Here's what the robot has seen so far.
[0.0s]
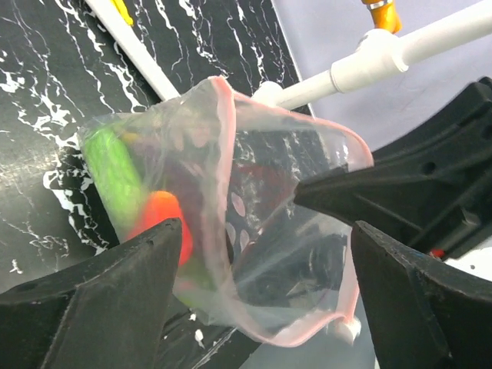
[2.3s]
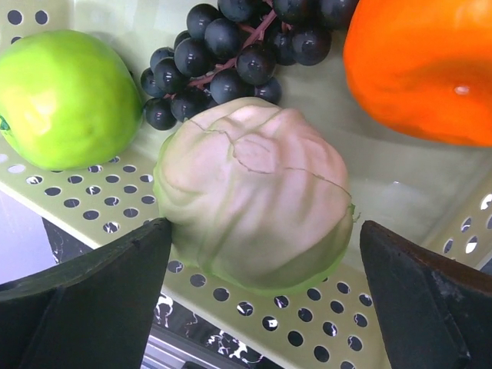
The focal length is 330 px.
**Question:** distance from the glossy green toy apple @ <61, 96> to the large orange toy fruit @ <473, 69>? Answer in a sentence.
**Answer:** The glossy green toy apple @ <61, 96> and the large orange toy fruit @ <473, 69> sit about 17.9 cm from each other.

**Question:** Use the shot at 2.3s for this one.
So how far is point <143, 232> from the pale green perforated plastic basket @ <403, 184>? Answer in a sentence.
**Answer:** The vector from point <143, 232> to the pale green perforated plastic basket @ <403, 184> has a length of 13.2 cm.

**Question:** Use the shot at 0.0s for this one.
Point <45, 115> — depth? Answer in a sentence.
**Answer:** Along the camera's viewing axis, point <45, 115> is 39.5 cm out.

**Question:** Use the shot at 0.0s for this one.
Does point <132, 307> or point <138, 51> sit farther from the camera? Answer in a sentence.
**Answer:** Depth comparison of point <132, 307> and point <138, 51>: the farther is point <138, 51>.

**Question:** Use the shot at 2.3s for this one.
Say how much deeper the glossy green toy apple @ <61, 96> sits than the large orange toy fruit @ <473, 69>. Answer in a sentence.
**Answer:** Along the optical axis, the glossy green toy apple @ <61, 96> is offset behind the large orange toy fruit @ <473, 69> by 8.3 cm.

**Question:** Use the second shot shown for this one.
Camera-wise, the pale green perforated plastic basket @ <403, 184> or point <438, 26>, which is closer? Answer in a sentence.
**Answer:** For the pale green perforated plastic basket @ <403, 184> versus point <438, 26>, closer to the camera is point <438, 26>.

